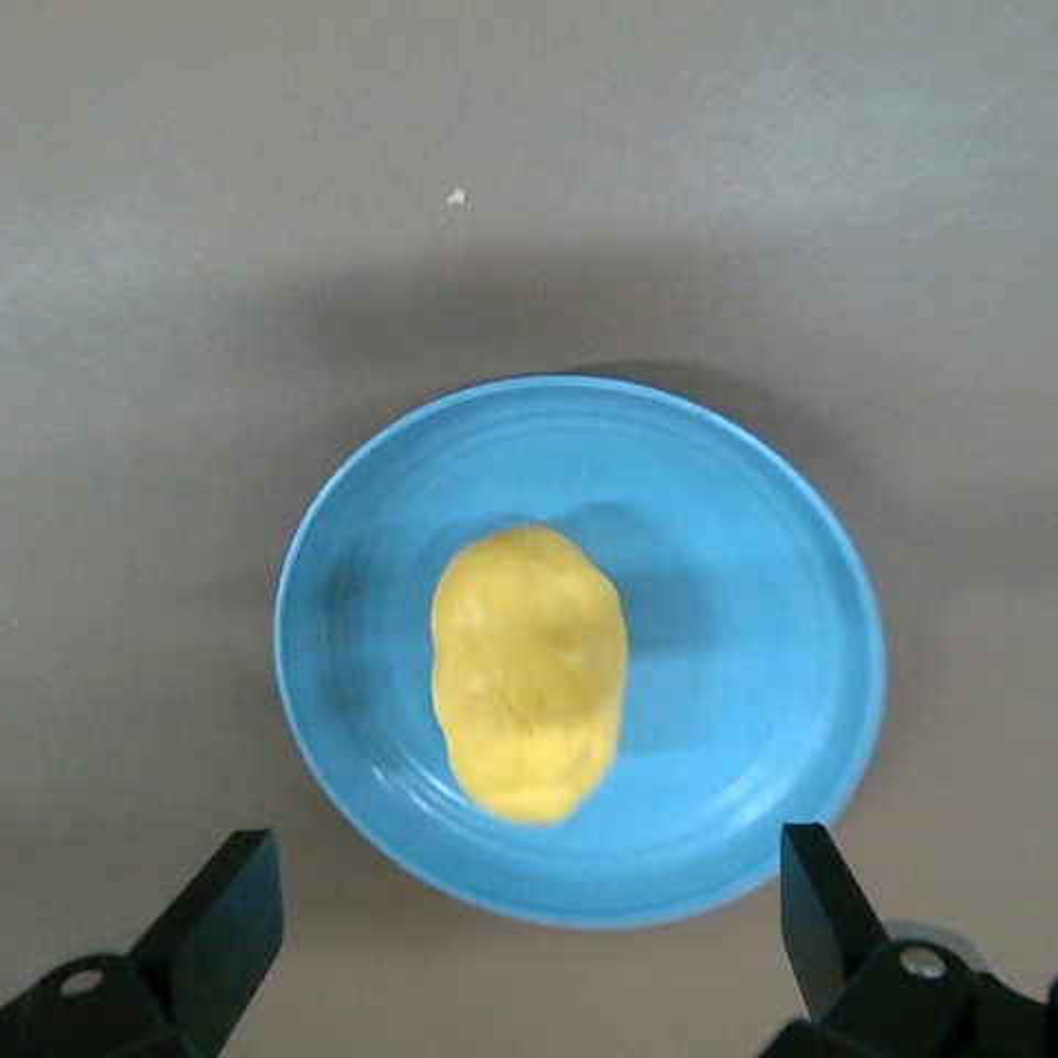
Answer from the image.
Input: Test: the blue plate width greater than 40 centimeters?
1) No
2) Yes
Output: 1
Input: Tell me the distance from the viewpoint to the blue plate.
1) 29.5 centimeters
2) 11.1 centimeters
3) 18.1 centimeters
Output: 1
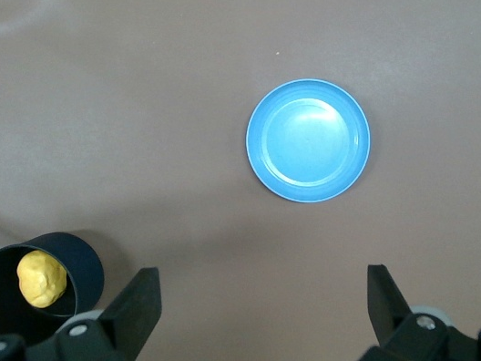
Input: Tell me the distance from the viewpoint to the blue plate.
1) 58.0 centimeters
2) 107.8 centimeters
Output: 1
